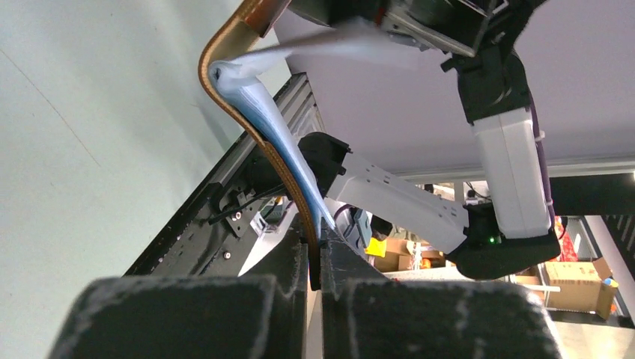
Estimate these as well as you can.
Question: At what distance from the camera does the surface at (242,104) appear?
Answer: 8.9 cm

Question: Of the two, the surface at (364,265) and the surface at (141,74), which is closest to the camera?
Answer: The surface at (364,265)

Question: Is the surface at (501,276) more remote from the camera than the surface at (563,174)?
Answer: No

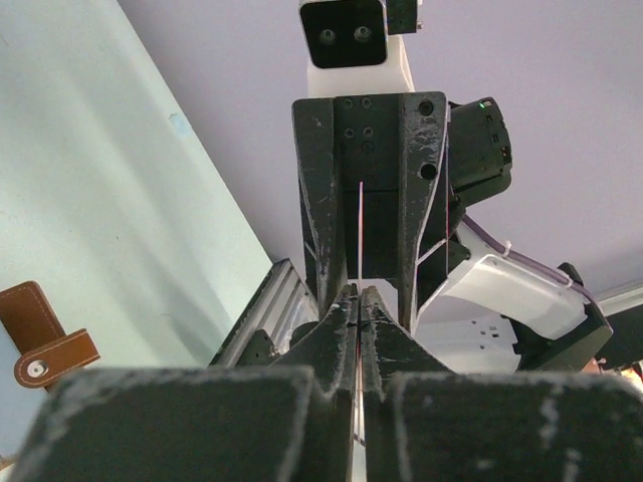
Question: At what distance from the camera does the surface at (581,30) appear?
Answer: 58.0 cm

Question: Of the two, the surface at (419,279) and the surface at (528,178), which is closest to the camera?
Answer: The surface at (419,279)

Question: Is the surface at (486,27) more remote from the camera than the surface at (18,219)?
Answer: Yes

